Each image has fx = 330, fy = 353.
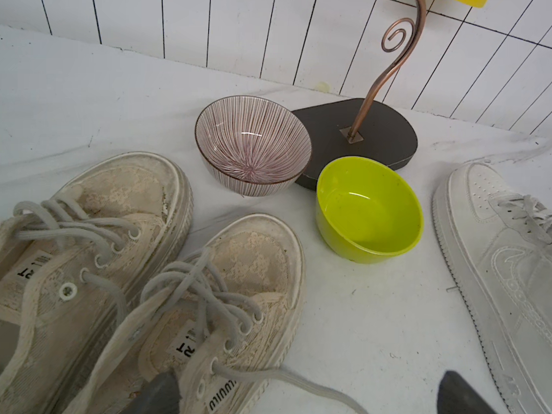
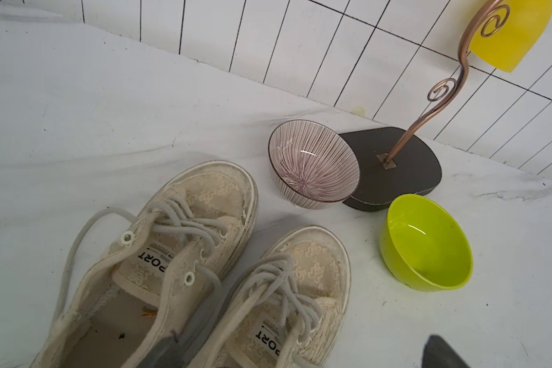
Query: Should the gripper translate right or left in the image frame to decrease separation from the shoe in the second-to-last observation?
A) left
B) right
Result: B
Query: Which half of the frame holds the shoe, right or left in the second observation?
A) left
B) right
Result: A
